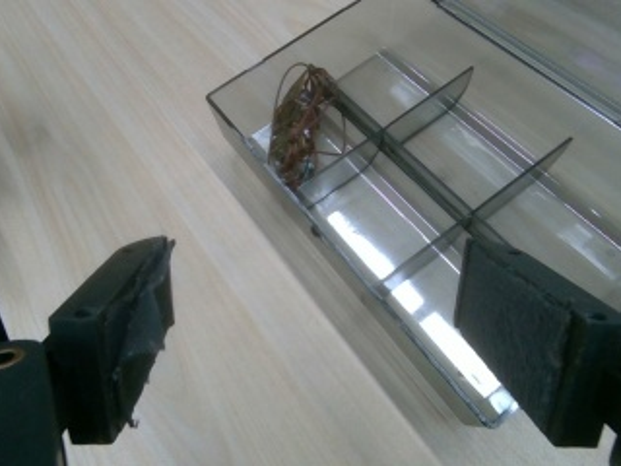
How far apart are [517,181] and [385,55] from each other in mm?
118

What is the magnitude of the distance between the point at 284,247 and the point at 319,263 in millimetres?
20

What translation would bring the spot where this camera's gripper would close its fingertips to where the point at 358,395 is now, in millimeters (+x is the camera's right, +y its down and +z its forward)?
(21, 62, 72)

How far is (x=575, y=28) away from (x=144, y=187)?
0.269m

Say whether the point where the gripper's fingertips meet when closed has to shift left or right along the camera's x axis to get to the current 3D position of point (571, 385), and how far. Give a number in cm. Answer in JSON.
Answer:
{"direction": "right", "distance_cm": 4.3}

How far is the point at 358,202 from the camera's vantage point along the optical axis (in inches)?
8.72

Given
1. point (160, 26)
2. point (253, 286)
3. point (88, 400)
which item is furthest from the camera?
point (160, 26)

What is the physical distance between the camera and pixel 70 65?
0.937 feet

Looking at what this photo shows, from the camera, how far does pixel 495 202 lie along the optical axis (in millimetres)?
196

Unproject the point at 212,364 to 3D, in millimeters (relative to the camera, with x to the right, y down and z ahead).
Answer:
(-46, 62, 194)

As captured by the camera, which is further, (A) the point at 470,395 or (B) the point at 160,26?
(B) the point at 160,26

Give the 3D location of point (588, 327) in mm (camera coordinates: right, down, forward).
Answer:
(42, 14, 68)

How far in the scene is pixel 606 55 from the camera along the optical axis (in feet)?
0.823

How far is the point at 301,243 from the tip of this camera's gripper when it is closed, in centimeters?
10.3

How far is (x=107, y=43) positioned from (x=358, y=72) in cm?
18.2

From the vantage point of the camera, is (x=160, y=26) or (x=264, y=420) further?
(x=160, y=26)

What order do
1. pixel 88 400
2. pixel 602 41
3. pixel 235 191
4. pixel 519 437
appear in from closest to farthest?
pixel 88 400 < pixel 519 437 < pixel 235 191 < pixel 602 41

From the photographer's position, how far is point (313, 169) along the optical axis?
0.226 metres

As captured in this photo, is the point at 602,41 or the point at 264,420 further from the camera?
the point at 602,41

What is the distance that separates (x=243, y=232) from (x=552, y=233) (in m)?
0.149

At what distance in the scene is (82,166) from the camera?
0.813 feet

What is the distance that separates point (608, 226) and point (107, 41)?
325mm

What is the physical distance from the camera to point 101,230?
0.228 metres

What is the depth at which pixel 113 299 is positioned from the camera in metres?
0.068

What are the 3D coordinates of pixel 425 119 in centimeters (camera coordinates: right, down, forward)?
(6.1, -6.1, 23.1)

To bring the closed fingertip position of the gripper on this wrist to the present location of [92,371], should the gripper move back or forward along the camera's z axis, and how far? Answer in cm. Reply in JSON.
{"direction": "back", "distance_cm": 4.9}

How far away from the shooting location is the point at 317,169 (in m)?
0.230
